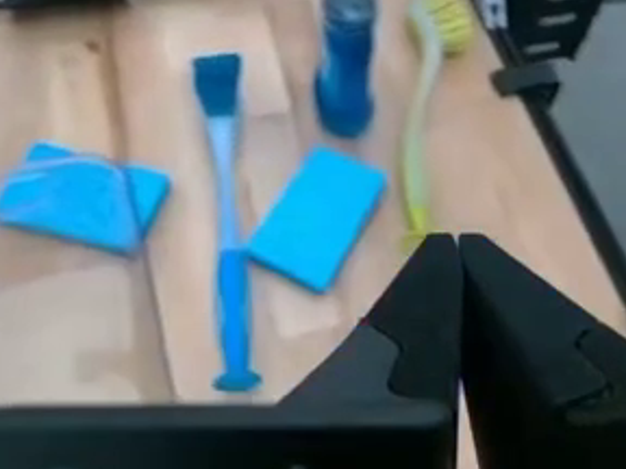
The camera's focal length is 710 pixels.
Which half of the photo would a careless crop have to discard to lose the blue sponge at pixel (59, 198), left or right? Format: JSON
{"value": "left"}
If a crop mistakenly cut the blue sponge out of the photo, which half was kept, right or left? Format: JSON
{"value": "right"}
